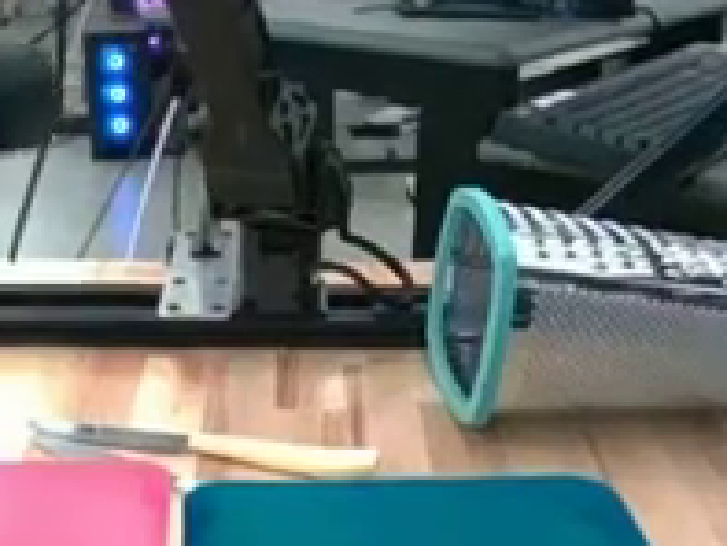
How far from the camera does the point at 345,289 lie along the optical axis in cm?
90.4

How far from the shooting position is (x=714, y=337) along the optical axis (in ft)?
2.369

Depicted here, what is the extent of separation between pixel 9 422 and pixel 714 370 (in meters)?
0.426

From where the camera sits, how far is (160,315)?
84.8 cm

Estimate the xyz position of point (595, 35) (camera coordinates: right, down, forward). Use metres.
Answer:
(0.222, -0.229, 1.245)

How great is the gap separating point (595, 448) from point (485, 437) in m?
0.063

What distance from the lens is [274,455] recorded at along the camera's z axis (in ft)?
2.214

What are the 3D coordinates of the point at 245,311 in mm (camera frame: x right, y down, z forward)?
(-86, 29, 856)

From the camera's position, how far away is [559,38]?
1.218 meters

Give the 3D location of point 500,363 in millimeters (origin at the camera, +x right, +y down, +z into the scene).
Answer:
(76, 54, 702)

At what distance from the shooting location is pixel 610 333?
710 millimetres

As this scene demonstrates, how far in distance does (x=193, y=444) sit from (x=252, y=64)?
0.225 meters

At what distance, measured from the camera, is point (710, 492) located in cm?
66.5

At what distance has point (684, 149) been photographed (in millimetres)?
875

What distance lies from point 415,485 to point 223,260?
39.0 cm

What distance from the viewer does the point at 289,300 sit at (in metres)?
0.854
